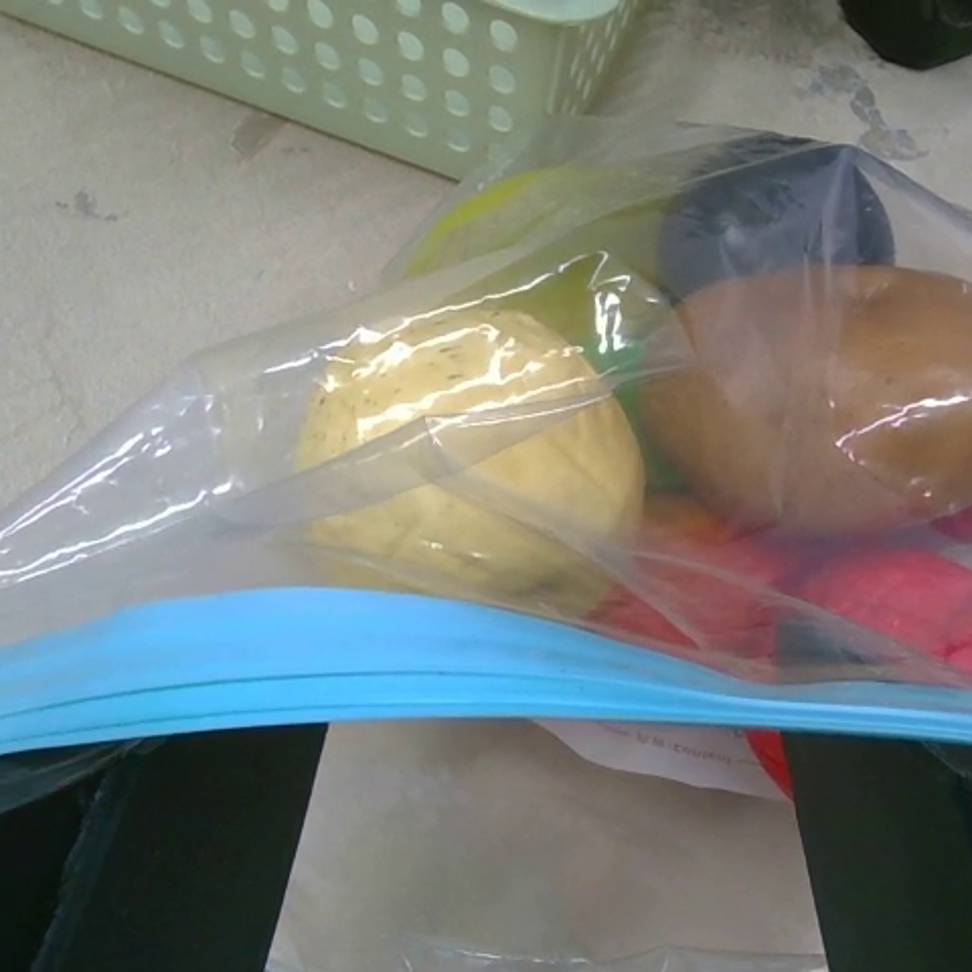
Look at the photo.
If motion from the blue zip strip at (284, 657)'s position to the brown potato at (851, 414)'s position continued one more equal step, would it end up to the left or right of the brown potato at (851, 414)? right
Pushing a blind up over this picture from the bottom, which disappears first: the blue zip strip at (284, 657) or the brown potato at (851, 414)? the blue zip strip
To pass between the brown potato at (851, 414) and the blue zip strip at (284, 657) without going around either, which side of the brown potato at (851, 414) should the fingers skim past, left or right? left
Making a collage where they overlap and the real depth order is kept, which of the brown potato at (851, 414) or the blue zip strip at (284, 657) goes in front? the blue zip strip
